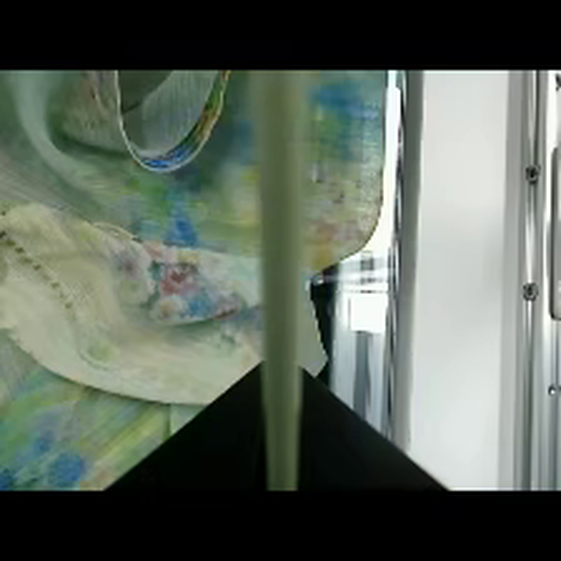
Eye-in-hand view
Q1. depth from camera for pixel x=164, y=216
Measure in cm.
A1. Pixel x=164, y=216 sits about 24.5 centimetres away.

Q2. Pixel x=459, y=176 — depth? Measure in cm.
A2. The depth is 33.9 centimetres.

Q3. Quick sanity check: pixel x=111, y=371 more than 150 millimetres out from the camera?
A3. Yes

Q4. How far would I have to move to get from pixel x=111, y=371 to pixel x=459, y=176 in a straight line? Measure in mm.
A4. roughly 222 millimetres

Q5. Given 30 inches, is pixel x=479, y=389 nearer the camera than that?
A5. Yes

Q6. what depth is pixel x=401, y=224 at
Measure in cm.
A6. About 32.4 centimetres.

